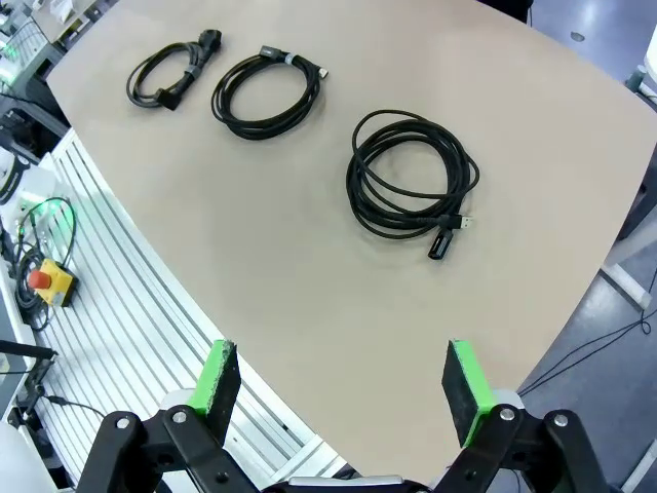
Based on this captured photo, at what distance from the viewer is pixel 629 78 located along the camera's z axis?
1.241 meters

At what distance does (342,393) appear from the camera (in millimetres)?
352

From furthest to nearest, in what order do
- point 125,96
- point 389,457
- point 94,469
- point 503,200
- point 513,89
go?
point 125,96
point 513,89
point 503,200
point 389,457
point 94,469

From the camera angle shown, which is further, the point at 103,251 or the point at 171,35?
the point at 103,251

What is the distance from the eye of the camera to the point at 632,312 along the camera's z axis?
1.016 metres

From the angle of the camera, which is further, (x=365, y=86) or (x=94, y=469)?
(x=365, y=86)

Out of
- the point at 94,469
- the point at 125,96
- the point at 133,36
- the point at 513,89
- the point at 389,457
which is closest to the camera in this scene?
the point at 94,469

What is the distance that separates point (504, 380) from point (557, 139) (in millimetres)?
285

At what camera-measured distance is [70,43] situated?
2384mm

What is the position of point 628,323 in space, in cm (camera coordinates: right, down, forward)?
(107.6, 25.5, 101.1)

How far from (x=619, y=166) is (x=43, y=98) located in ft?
8.500

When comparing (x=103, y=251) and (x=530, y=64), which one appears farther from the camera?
(x=103, y=251)

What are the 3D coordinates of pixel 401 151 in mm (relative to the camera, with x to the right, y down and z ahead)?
(83, -116, 412)

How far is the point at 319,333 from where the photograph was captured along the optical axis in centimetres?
37.5

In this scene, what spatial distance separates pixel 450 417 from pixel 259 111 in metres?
0.438

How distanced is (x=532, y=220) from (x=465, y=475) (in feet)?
1.152

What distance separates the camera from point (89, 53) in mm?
675

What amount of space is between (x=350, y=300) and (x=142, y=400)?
1.454 ft

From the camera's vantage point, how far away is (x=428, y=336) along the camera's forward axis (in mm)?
350

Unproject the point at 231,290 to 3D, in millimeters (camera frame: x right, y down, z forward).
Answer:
(-111, 43, 410)

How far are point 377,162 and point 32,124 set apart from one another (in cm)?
269.3

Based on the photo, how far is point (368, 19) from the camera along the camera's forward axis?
488mm

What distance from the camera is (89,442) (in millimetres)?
557
